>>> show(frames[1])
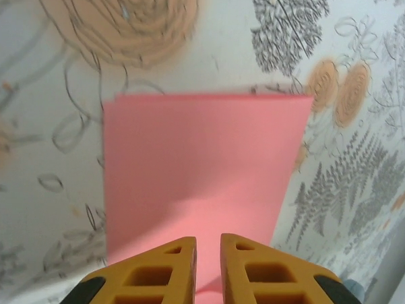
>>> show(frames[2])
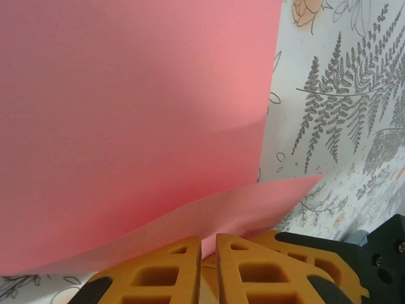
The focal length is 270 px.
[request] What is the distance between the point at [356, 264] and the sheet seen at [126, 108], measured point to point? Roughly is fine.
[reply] About 107 mm apart.
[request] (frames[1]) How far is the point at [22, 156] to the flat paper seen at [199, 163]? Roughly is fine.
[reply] 57 mm or so.
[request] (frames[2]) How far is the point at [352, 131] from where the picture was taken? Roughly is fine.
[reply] 183 mm.
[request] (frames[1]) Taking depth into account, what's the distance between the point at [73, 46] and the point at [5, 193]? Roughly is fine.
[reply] That's roughly 39 mm.
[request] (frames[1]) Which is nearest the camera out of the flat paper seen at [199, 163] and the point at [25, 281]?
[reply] The point at [25, 281] is in front.
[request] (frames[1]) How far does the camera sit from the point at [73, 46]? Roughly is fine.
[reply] It's 61 mm away.
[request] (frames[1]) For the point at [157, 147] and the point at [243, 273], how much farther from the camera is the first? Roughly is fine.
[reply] My estimate is 21 mm.
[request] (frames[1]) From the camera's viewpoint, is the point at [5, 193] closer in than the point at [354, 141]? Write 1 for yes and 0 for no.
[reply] 1
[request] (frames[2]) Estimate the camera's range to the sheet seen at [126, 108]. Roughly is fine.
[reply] I'd estimate 68 mm.
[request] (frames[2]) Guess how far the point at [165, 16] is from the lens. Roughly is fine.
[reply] Roughly 67 mm.
